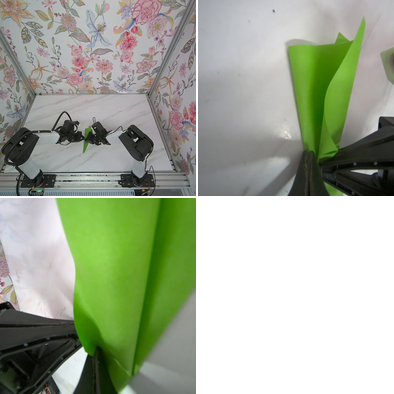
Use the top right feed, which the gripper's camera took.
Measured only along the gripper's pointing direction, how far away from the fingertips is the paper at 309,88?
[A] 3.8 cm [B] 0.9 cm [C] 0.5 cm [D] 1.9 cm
[D]
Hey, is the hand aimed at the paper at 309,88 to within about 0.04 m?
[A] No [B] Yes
[A]
